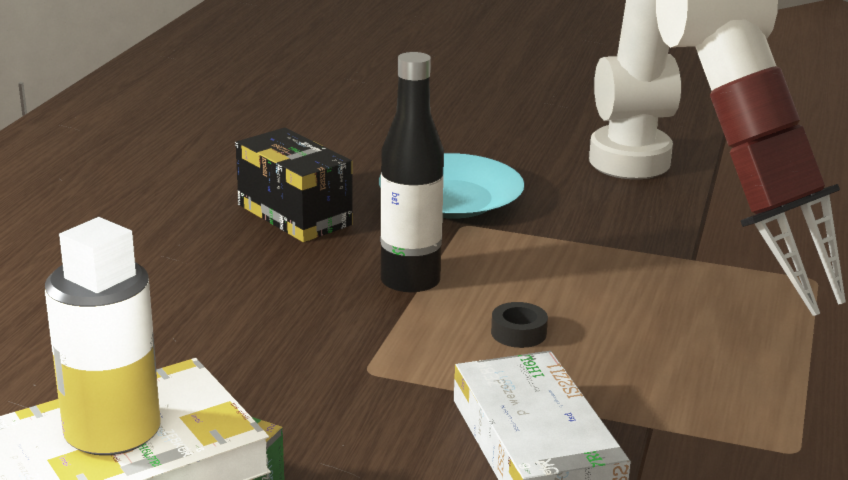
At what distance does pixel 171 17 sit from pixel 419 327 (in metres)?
2.495

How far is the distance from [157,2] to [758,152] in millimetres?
2654

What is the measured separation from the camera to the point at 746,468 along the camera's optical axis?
2357 mm

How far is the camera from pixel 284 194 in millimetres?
1400

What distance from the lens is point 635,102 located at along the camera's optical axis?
60.10 inches

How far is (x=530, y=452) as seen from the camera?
101.1cm

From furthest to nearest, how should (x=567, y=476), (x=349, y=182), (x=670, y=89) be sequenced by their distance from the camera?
(x=670, y=89) → (x=349, y=182) → (x=567, y=476)

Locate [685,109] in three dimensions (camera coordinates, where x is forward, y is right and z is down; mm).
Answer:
(1770, 347, -173)

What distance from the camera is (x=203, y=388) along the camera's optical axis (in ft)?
3.192

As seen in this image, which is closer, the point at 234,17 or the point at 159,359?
the point at 159,359

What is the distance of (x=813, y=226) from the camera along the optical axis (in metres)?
1.138

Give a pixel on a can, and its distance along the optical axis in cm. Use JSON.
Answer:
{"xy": [104, 363], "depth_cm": 86.1}

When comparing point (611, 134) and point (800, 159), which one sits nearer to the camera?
point (800, 159)

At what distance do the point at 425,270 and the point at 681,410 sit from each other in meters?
0.298

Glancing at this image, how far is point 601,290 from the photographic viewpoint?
4.329 ft

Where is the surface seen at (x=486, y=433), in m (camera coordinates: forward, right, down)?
(1.058, 0.050, 0.153)

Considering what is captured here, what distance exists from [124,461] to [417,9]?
4.496 feet

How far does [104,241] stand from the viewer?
842mm
